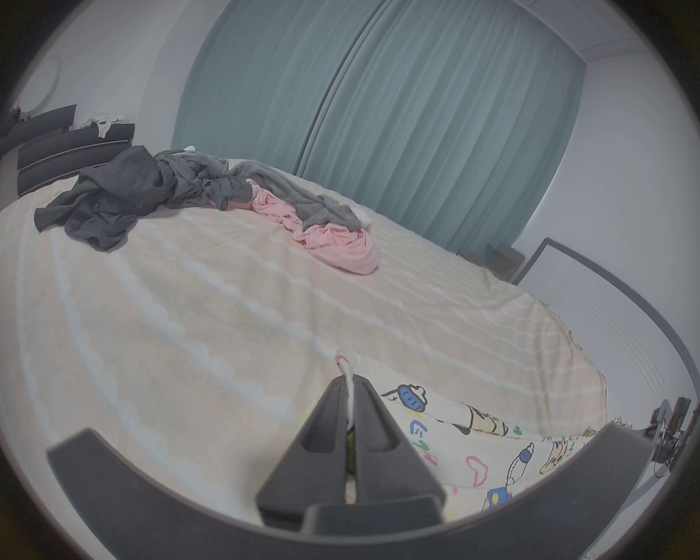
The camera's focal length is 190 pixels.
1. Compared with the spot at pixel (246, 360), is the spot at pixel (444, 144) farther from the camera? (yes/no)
Yes.
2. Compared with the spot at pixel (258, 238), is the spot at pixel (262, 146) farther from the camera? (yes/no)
Yes.
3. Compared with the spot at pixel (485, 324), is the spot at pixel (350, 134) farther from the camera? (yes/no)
Yes.
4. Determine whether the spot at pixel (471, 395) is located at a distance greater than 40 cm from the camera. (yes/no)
No.
